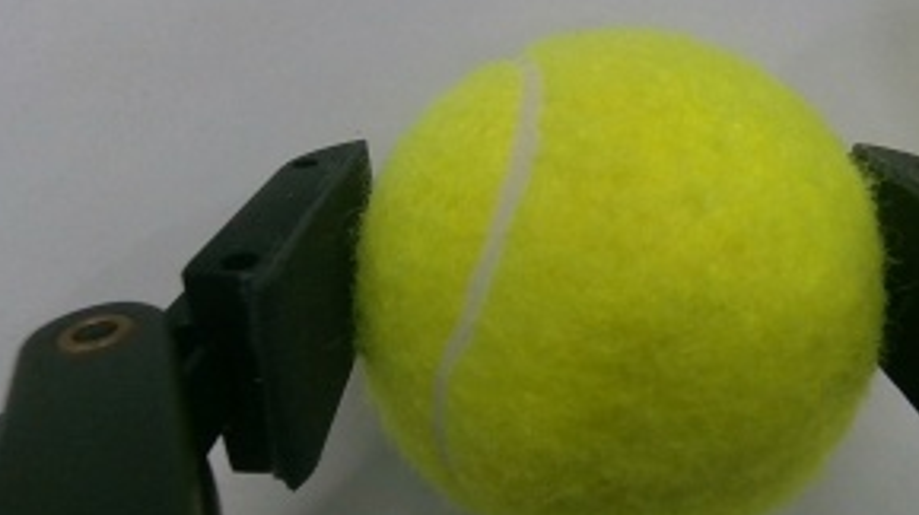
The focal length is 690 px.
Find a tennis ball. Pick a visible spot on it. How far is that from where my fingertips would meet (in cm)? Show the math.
Where the fingertips would meet: at (593, 221), depth ≈ 10.8 cm
Tennis ball: at (621, 246), depth ≈ 5.6 cm
Forward = object depth − fingertip depth = 5.6 − 10.8 = -5.2 cm
Right of the fingertips ≈ 0.0 cm
Down from the fingertips ≈ 0.4 cm
Distance = √(forward² + right² + down²) = √((-5.2)² + 0.0² + 0.4²) = 5.2 cm
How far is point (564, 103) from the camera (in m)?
0.062
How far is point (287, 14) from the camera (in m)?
0.134
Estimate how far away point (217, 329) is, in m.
0.074
